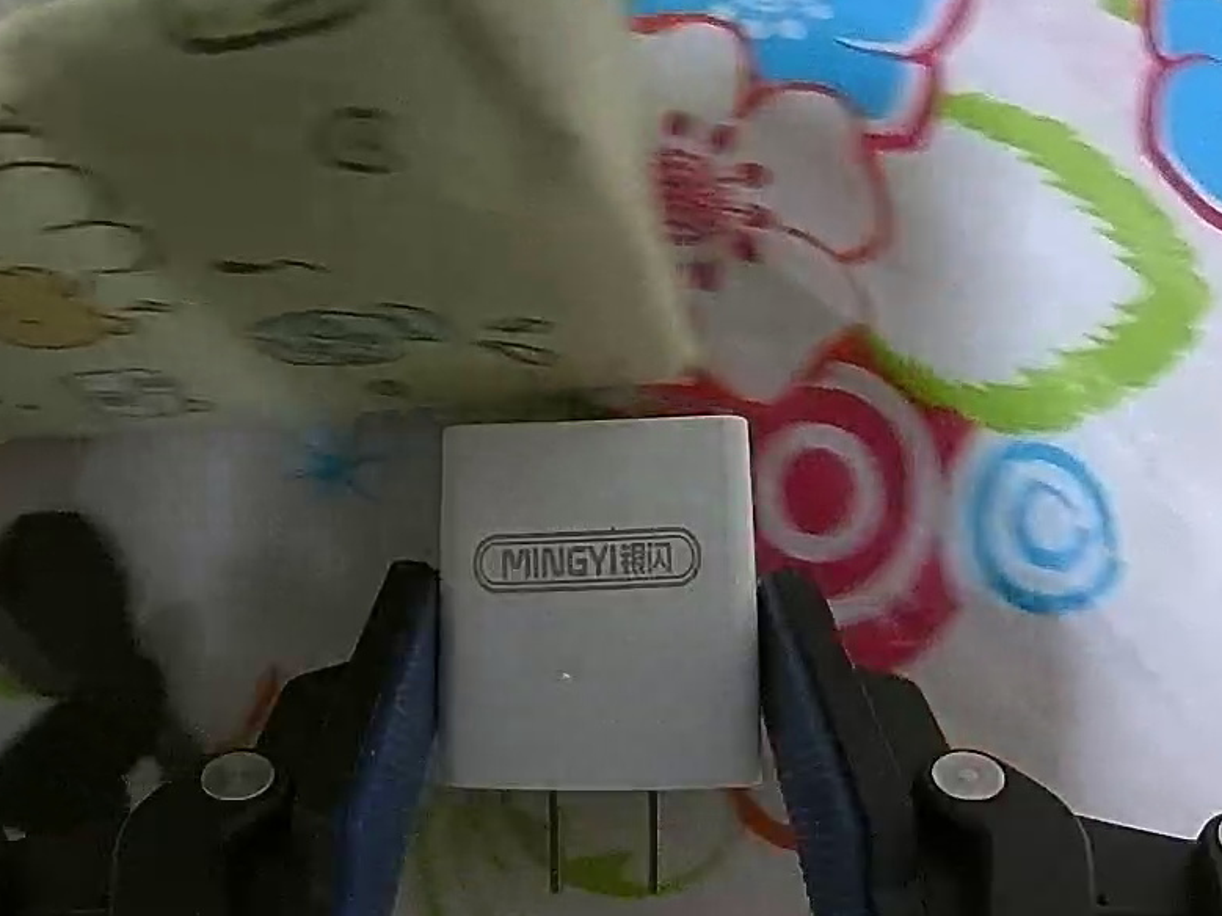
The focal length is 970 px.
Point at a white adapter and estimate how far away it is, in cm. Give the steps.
Location: (593, 546)
Endpoints: (592, 422), (600, 789)
Size in the image = sqrt((600 - 592)**2 + (789 - 422)**2) = 367 px
Real size ~ 4.5 cm
Distance from the camera = focal length * real size / size in the image = 970 * 4.5 / 367 = 11.9 cm
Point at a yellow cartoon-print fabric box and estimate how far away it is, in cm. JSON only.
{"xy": [323, 171], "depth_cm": 7.3}
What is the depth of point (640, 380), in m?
0.129
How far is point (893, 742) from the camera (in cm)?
8.2
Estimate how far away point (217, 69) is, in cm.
6.1
